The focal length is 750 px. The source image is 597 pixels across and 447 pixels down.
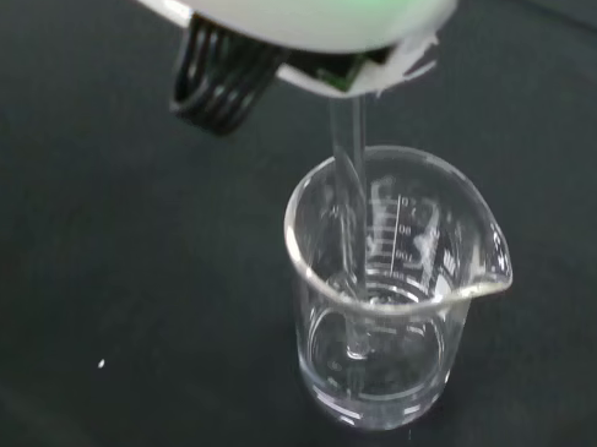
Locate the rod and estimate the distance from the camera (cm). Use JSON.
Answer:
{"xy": [349, 214], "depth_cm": 27.9}

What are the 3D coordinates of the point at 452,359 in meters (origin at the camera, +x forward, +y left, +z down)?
(0.288, -0.060, 0.053)

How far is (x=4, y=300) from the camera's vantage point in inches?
13.47

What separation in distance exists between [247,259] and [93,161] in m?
0.101

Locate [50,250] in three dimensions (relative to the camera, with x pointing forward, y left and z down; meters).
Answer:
(0.357, 0.116, 0.013)

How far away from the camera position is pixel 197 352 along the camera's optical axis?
1.061 feet

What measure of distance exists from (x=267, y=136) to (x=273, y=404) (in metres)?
0.150

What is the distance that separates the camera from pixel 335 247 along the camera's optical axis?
0.288 metres

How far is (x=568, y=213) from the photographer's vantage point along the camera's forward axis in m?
0.362

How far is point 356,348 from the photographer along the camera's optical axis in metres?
0.247

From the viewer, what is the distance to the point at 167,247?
1.169 feet

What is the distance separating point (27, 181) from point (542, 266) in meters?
0.254

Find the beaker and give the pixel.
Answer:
(389, 299)

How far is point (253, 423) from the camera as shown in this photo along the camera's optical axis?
0.304 meters

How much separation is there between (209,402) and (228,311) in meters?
0.043

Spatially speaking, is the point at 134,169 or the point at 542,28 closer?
the point at 134,169

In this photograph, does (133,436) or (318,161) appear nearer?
(133,436)

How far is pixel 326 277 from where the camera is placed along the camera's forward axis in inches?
11.70

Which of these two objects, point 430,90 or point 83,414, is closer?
point 83,414
